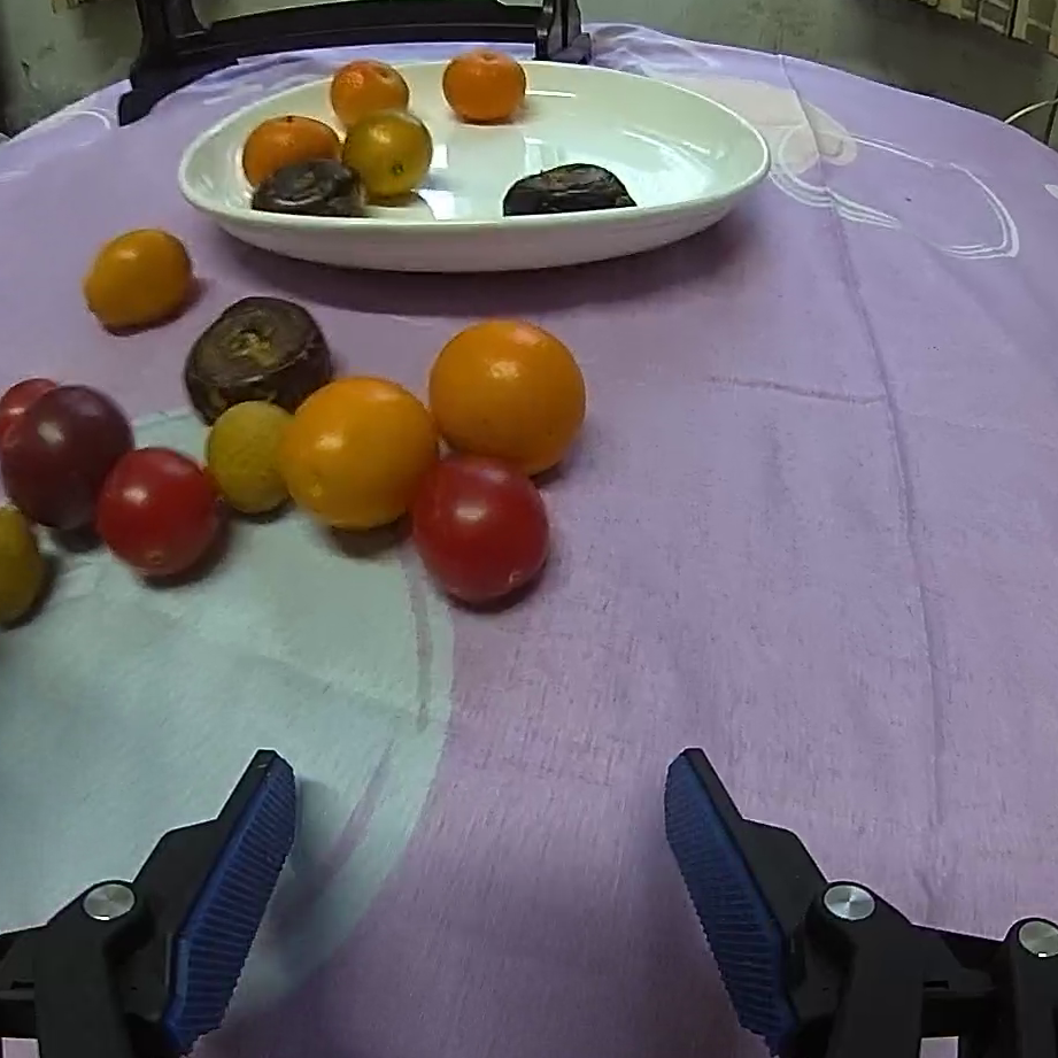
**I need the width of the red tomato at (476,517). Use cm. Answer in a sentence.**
Side to side, the width of the red tomato at (476,517) is about 2.7cm.

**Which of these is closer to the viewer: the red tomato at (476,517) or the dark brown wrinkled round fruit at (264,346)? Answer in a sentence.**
Between the dark brown wrinkled round fruit at (264,346) and the red tomato at (476,517), the nearer to the camera turns out to be the red tomato.

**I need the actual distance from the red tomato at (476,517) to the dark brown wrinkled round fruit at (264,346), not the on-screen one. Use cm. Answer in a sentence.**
A string stretched from the red tomato at (476,517) to the dark brown wrinkled round fruit at (264,346) would measure 8.9cm.

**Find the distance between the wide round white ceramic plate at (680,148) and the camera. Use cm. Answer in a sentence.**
Looking through the camera, the wide round white ceramic plate at (680,148) is about 29.1cm away.

